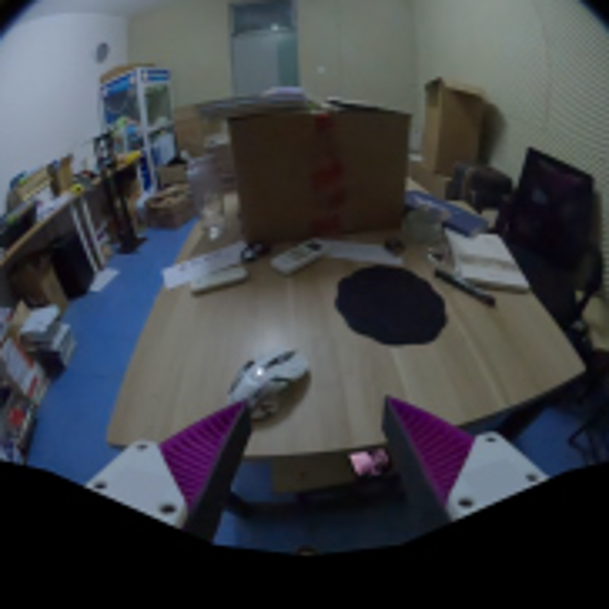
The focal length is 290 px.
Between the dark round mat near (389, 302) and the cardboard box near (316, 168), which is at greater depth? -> The cardboard box.
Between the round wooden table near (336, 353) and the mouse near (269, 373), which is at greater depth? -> The round wooden table.
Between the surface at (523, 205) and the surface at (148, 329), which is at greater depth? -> The surface at (523, 205).
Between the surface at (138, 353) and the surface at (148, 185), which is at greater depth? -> The surface at (148, 185).
